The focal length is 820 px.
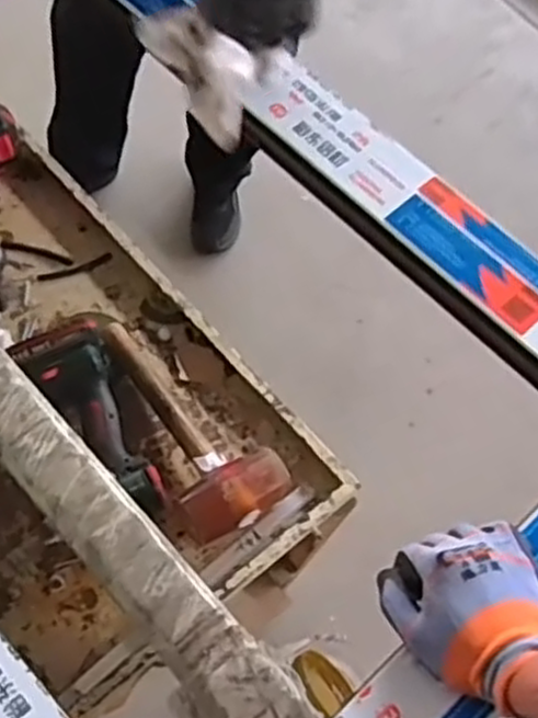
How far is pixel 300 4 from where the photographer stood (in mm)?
786

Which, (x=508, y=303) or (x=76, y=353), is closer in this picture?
(x=508, y=303)

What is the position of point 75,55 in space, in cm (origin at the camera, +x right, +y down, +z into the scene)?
(-37.0, -56.7, 158.2)

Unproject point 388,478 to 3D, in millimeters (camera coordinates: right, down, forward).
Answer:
(238, 245, 1659)

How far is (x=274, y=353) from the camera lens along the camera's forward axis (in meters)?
1.761

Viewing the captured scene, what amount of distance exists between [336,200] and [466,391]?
37.10 inches

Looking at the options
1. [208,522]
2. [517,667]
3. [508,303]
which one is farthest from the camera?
[208,522]

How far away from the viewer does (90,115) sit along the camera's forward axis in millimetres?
1673

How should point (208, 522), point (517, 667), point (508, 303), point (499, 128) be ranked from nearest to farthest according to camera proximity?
point (517, 667), point (508, 303), point (208, 522), point (499, 128)

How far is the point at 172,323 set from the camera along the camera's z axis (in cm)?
100.7

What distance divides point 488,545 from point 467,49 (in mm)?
1822

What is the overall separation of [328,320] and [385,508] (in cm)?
40.9

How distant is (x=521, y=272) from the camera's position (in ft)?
2.422

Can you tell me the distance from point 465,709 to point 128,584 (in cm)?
26.3

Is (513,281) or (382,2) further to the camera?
(382,2)

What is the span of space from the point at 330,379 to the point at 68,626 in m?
0.993

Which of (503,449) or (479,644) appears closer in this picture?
(479,644)

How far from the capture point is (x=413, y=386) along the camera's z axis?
1.686 m

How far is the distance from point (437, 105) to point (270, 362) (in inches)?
33.10

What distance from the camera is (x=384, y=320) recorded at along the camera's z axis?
5.679 feet

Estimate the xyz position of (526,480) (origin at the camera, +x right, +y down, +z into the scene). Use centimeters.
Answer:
(48.5, 23.6, 158.4)

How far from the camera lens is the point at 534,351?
70.2cm

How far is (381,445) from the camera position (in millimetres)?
1673
